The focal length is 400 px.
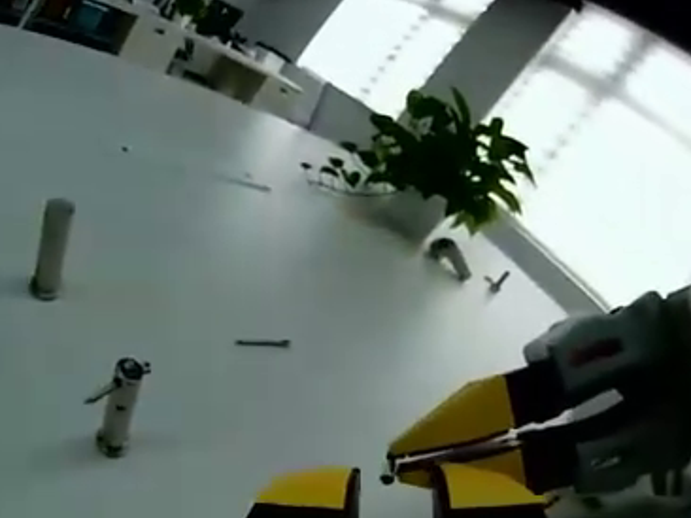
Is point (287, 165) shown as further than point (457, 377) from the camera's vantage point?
Yes

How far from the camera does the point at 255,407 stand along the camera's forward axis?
0.256 metres

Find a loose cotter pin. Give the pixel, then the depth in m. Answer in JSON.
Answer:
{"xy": [263, 343], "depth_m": 0.319}

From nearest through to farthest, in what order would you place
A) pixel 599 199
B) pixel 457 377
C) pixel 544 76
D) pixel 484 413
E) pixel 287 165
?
1. pixel 484 413
2. pixel 457 377
3. pixel 287 165
4. pixel 599 199
5. pixel 544 76

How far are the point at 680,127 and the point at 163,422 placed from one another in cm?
285.9

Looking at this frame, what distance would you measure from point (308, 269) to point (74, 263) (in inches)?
10.99

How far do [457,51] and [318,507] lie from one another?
3.290 meters

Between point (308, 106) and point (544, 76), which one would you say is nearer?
point (544, 76)

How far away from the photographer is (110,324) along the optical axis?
0.236 metres

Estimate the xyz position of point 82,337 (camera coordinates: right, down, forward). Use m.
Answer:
(-0.169, 0.045, 0.211)

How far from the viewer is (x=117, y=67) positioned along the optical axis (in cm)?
72.6

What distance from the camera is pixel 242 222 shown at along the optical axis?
1.578 ft

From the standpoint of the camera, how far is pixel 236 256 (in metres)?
0.409

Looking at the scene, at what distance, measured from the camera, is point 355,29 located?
3.601 m

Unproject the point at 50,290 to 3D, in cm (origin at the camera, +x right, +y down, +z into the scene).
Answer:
(-19.7, 1.5, 21.2)

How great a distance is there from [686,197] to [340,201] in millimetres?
2254

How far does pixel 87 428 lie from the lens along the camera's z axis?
16.8 cm

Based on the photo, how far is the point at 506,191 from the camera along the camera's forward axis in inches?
32.79
